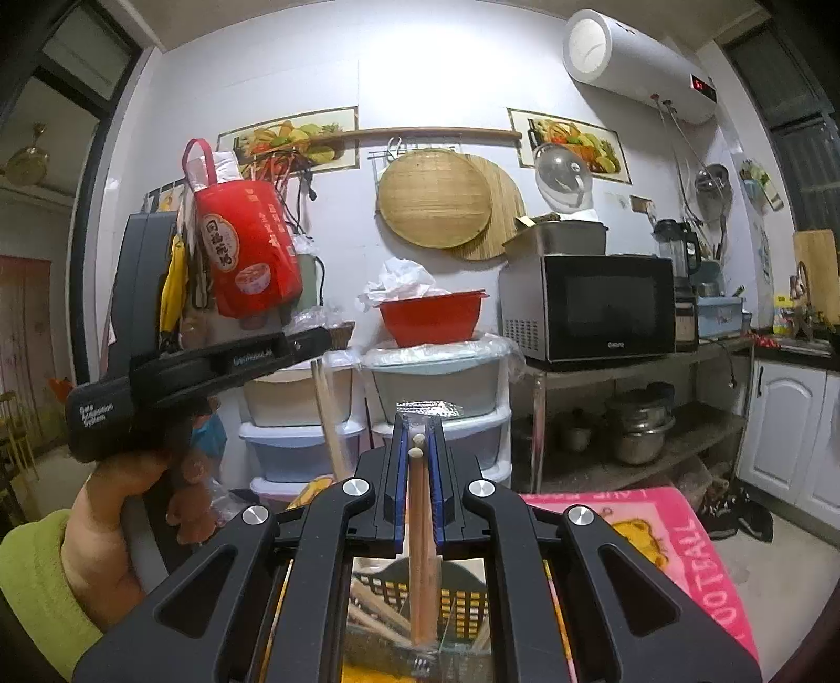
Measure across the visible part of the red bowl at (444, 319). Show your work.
Physical span ≈ 23.9 cm
Opposite edges: (385, 326), (479, 314)
Span in the image = √((479 − 385)² + (326 − 314)²) = 95 px
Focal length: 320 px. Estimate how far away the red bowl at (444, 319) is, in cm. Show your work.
Distance = focal length × physical span ÷ span in the image = 320 × 23.9 ÷ 95 = 80.5 cm
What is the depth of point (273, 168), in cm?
95.3
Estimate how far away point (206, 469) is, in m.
0.138
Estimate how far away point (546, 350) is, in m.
0.740
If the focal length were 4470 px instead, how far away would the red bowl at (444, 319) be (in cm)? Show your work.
Distance = focal length × physical span ÷ span in the image = 4470 × 23.9 ÷ 95 = 1124.6 cm
